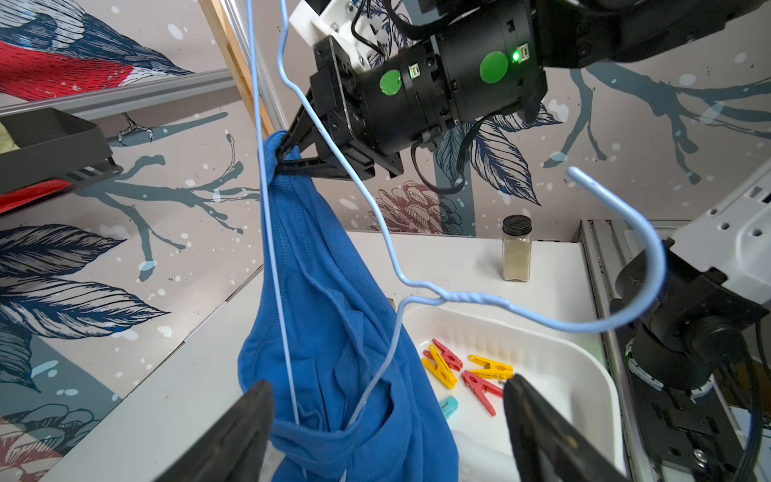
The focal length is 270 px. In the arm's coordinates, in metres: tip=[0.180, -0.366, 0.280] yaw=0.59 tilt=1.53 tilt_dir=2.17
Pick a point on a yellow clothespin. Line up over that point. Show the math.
Yellow clothespin: pixel (496, 370)
Going straight down, the gripper lands: below the image
Gap right in the image ~ 0.091 m
Gap up in the image ~ 0.167 m
Image right, in the arm's axes = (cos(yaw), sin(yaw)) = (cos(0.59), sin(0.59)) = (0.831, 0.556)
Image up, in the arm's axes = (-sin(yaw), cos(yaw)) = (-0.556, 0.831)
Move = gap right * image right + gap up * image up = 0.091 * (0.831, 0.556) + 0.167 * (-0.556, 0.831) = (-0.017, 0.189) m
Target = tip + move = (0.180, -0.366) + (-0.017, 0.189) = (0.163, -0.177) m
Length of the move = sqrt((-0.017)**2 + 0.189**2) = 0.190 m
Lined up already (within 0.02 m)? 0.190 >= 0.02, so no
